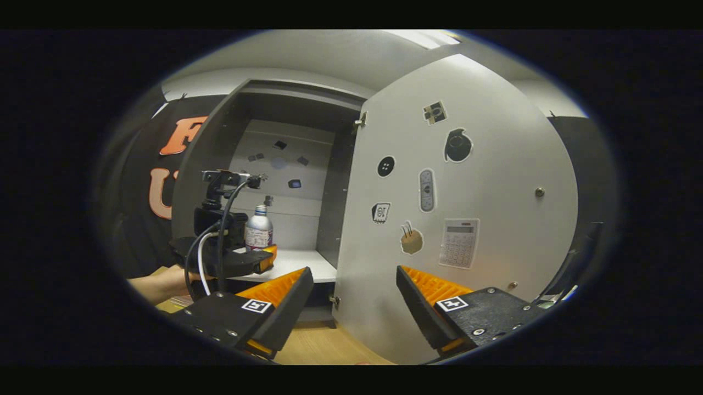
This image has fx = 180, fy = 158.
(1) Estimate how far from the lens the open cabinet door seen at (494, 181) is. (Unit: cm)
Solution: 12.1 centimeters
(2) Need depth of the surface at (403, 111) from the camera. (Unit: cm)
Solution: 25.9 centimeters
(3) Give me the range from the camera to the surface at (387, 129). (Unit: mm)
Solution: 301 millimeters
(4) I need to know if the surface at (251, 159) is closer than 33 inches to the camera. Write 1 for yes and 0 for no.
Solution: 1
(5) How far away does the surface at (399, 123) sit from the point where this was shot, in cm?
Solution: 27.0 centimeters
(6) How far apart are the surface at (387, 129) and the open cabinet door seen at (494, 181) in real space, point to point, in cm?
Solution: 23.4 centimeters
